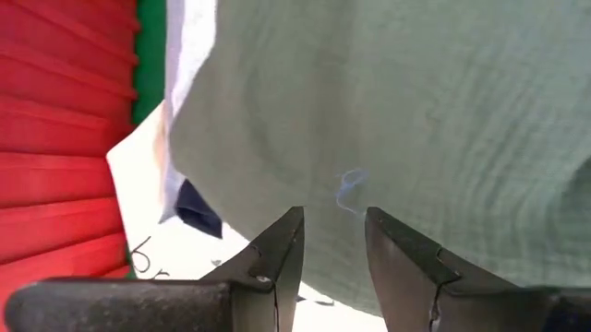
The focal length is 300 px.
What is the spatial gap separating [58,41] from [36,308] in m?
0.230

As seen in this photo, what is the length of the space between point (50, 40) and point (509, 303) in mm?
264

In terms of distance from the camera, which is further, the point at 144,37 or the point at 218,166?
the point at 144,37

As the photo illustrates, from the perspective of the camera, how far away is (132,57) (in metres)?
0.265

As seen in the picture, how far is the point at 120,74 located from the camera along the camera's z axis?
10.00 inches

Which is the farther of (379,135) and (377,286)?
(379,135)

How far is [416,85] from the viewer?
0.143m

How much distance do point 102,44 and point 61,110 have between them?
0.219ft

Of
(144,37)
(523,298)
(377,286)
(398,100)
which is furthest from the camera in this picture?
(144,37)

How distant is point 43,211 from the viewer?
192 mm

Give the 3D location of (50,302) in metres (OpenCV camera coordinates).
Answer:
(-0.030, 0.016, 0.036)

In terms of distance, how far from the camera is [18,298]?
3.6 centimetres

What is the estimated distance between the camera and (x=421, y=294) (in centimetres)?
6.3

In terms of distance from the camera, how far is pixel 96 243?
0.767 feet

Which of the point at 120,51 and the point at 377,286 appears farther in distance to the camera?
the point at 120,51

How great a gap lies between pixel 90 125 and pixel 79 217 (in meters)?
0.069

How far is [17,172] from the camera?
0.176m

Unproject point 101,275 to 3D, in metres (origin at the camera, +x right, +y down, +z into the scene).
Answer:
(-0.160, 0.086, 0.240)

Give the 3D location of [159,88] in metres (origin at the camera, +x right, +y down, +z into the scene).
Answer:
(-0.126, -0.074, 0.270)

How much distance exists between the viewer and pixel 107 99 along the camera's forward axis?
241 millimetres

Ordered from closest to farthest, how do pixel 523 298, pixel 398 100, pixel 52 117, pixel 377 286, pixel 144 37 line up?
pixel 523 298 < pixel 377 286 < pixel 398 100 < pixel 52 117 < pixel 144 37

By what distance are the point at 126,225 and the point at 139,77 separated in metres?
0.135
